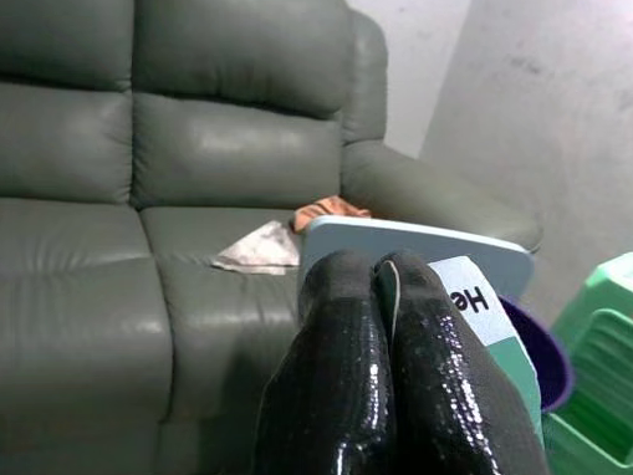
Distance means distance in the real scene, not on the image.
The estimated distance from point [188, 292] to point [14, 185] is 43.8cm.
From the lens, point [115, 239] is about 90.9cm away.
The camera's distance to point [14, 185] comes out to 96.1cm.
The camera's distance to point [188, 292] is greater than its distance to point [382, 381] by 74.4cm.
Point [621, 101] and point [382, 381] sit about 141.6cm from each other.
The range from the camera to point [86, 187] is 102.2cm.
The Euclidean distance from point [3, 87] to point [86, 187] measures 23.3cm.
